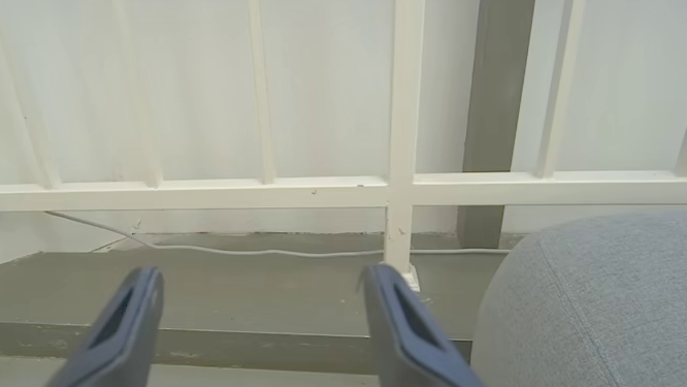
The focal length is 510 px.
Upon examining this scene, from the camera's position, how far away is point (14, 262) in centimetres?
94.3

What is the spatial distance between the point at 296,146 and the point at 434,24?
333 mm

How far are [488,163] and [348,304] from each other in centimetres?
38.5

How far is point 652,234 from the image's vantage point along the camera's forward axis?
1.535 ft

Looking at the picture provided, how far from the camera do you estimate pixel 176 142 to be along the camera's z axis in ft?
3.42

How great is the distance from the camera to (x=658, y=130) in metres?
1.03

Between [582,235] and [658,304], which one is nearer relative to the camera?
[658,304]

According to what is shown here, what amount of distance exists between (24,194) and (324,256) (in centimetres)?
56.1

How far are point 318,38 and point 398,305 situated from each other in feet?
3.01

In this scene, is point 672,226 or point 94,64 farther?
point 94,64

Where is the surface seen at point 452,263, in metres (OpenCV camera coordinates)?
(0.190, 0.128, 0.946)

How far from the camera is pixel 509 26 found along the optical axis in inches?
35.44

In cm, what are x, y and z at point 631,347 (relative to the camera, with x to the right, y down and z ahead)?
(18.9, 10.3, 36.3)

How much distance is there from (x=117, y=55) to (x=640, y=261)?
925 millimetres

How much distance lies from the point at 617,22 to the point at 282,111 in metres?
0.59

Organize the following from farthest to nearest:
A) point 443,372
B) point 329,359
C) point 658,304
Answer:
1. point 329,359
2. point 658,304
3. point 443,372

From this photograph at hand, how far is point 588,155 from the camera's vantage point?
3.452 feet

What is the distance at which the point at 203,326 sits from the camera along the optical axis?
0.76 meters

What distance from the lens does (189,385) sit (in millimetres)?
738

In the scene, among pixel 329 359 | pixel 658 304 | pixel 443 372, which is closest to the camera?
pixel 443 372

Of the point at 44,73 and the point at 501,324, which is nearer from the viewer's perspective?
the point at 501,324

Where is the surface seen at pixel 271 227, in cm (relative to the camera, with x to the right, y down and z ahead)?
(-15.5, 7.5, 108.9)

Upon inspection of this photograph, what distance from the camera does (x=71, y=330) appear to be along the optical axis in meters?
0.76
